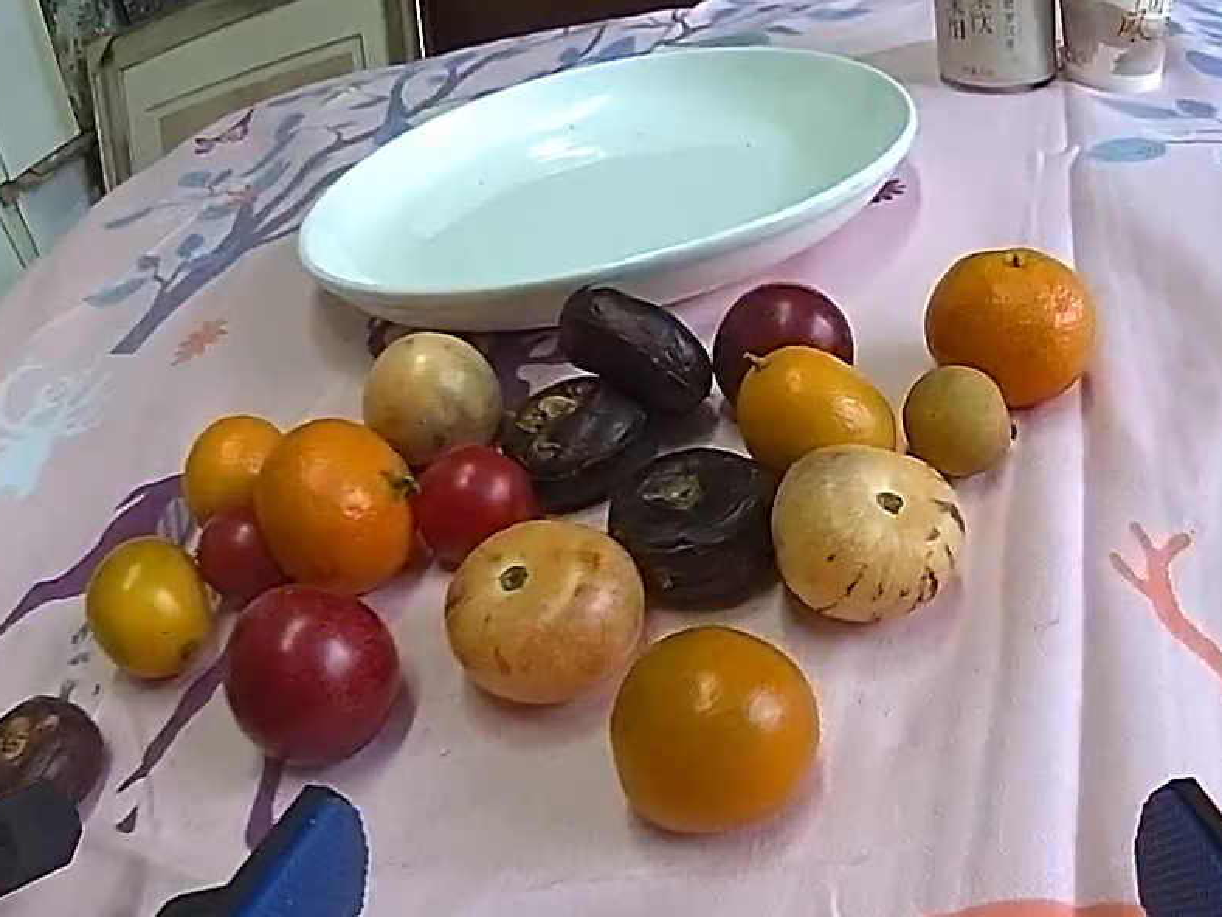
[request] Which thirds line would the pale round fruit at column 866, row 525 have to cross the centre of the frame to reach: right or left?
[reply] left
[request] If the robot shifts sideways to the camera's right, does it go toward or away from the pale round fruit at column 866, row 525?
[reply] toward
